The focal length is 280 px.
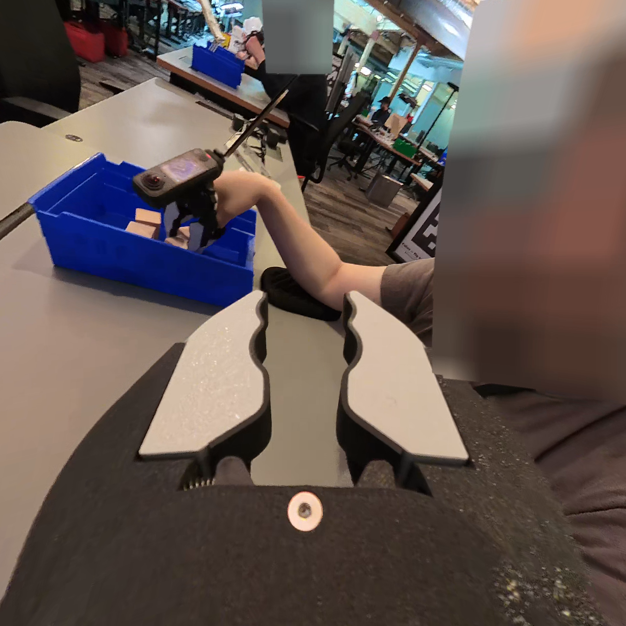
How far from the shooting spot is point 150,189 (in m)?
0.348

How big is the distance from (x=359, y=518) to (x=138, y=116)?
137.5 centimetres

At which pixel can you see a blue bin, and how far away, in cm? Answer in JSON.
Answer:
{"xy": [145, 262], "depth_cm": 41.1}

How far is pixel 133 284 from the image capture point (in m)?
0.441

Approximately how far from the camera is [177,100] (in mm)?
1359

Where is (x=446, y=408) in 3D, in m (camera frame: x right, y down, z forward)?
(0.034, 0.025, 0.074)

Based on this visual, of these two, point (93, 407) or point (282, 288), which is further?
point (282, 288)

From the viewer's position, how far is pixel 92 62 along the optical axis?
3.283 meters

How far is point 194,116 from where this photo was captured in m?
1.312

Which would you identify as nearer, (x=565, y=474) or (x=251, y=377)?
(x=251, y=377)

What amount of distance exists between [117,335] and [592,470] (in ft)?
1.787

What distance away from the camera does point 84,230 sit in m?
0.365

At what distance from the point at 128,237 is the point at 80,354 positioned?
0.522 feet

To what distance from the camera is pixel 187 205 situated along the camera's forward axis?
17.18 inches

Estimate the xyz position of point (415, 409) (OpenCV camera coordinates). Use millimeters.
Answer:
(26, 25, 73)

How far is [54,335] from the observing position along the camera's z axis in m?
0.339

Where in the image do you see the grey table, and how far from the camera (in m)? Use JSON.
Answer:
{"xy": [60, 358], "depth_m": 0.324}

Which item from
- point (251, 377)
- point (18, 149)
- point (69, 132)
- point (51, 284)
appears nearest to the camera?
point (251, 377)

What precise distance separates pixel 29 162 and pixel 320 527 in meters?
0.809
